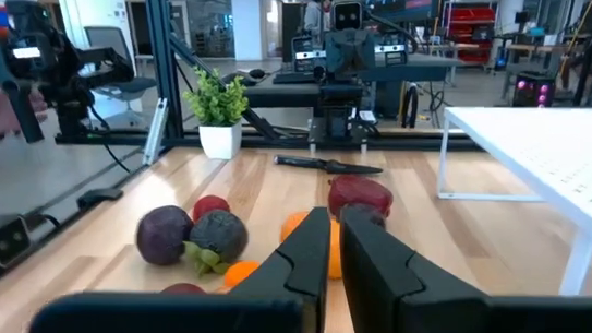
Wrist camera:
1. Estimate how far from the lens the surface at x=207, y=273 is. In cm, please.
37.7
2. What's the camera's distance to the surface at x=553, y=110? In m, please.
0.473
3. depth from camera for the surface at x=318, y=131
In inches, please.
30.8
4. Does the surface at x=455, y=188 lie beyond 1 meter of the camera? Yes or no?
no
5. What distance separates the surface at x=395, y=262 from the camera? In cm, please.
7.0
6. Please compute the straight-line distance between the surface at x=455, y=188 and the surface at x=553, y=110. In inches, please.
6.8
